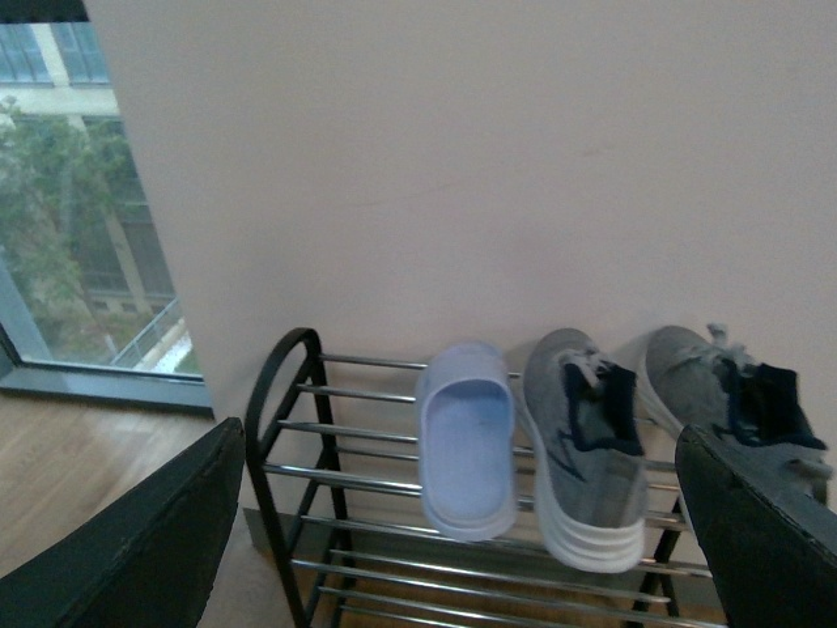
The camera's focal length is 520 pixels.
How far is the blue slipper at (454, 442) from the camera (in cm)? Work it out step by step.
Actual size ≈ 9.1 cm
Edges: (418, 444), (513, 439)
Size in the image = √((513 - 418)² + (444 - 439)²) = 95 px
Distance = focal length · actual size / size in the image = 520 · 9.1 / 95 = 49.8 cm
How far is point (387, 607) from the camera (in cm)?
85.7
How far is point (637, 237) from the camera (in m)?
0.548
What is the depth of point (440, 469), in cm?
47.0
